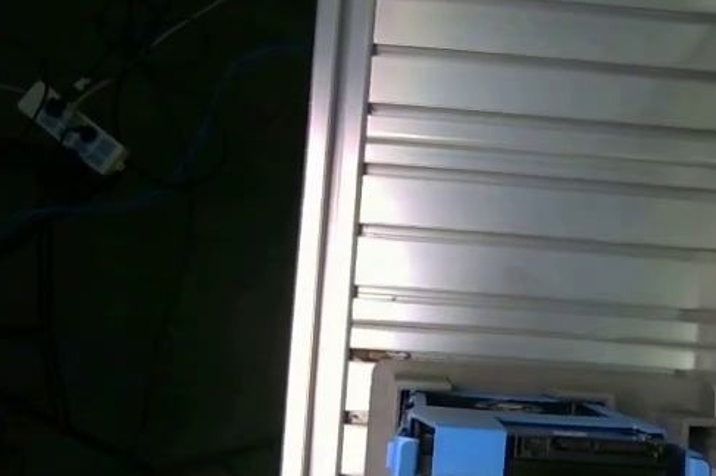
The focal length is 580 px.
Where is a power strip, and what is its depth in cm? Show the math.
Pixel: (74, 131)
Endpoints: (27, 93), (121, 168)
Size in the image = sqrt((121 - 27)^2 + (168 - 93)^2) = 120 px
True size: about 24.0 cm
Depth = focal length * true size / size in the image = 580 * 24.0 / 120 = 116.0 cm
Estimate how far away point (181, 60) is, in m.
1.193
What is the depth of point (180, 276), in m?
1.177
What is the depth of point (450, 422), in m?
0.222
